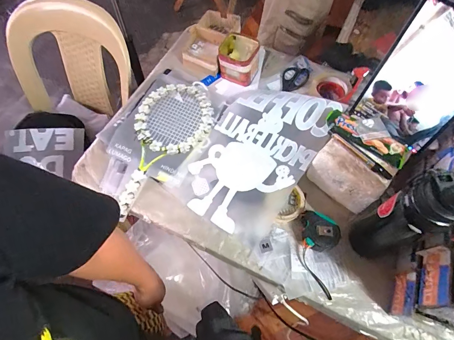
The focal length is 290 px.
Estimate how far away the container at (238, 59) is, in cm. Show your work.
Endpoints: (239, 33), (239, 85)
Physical size ≈ 13.6 cm
Apparent size = 85 - 33 = 52 px
Depth = focal length * physical size / apparent size = 290 * 13.6 / 52 = 75.8 cm
